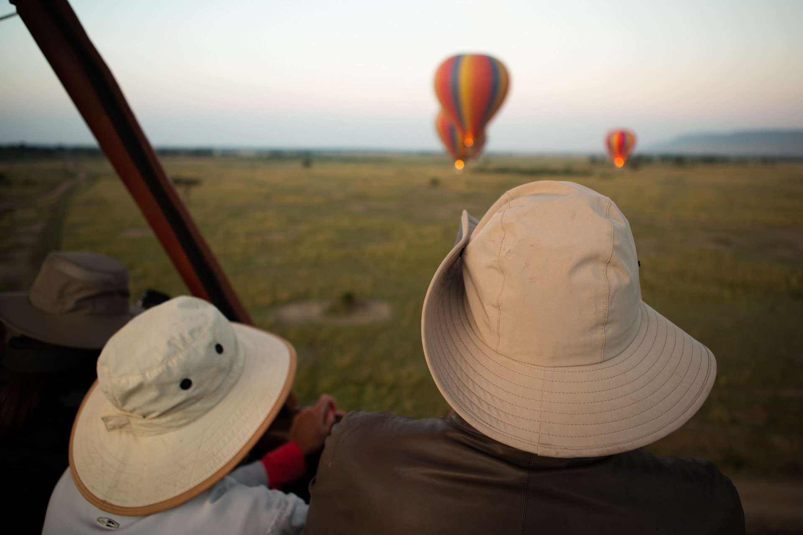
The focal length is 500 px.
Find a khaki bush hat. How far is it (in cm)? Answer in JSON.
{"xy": [556, 329], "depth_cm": 52.3}
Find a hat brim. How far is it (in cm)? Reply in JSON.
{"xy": [563, 392], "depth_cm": 53.8}
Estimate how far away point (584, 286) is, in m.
0.513
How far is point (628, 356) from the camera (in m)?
0.566
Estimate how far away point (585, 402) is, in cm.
53.2
